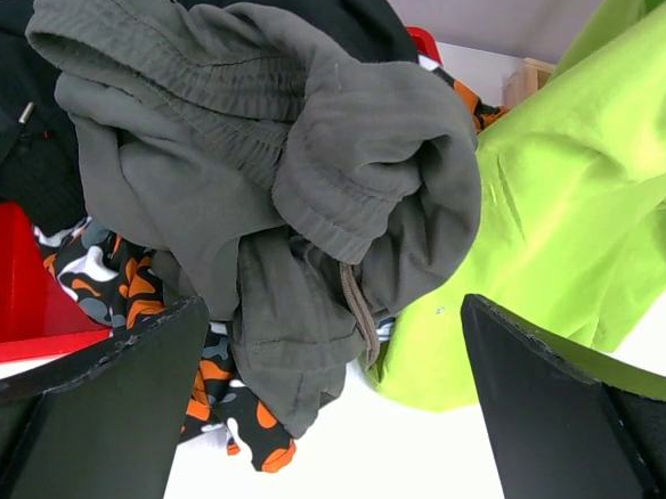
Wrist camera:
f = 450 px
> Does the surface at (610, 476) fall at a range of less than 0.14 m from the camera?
Yes
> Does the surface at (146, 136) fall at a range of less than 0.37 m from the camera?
Yes
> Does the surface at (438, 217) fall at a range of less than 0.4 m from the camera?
Yes
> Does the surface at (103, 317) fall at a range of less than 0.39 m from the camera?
Yes
